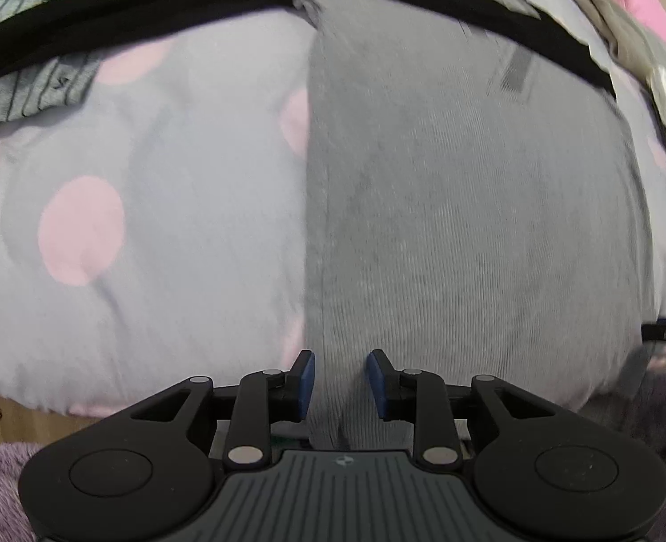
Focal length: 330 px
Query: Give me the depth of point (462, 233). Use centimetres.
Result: ~19.6 centimetres
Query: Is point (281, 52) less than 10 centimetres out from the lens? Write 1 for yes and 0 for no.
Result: 0
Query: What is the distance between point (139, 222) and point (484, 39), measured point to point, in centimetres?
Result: ~33.4 centimetres
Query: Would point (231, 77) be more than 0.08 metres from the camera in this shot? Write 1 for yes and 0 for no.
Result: 1
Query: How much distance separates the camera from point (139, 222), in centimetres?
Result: ~17.0 centimetres
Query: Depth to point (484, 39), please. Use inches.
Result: ~9.5 inches
